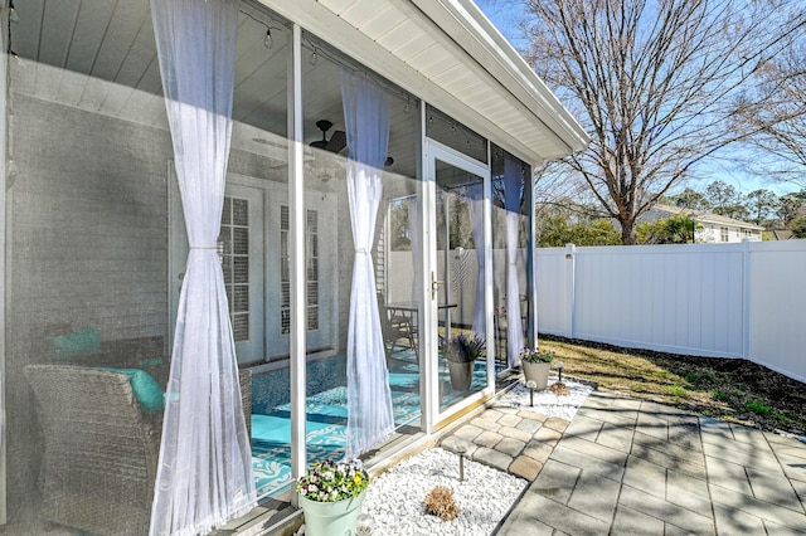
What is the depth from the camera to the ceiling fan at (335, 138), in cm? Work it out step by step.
Edges: (310, 142), (342, 150)
Physical span across the view ≈ 20.0 cm
Apparent span = sqrt((342 - 310)^2 + (150 - 142)^2) = 33 px
Focal length ≈ 370 px
Distance = focal length * physical span / apparent span = 370 * 20.0 / 33 = 224.2 cm
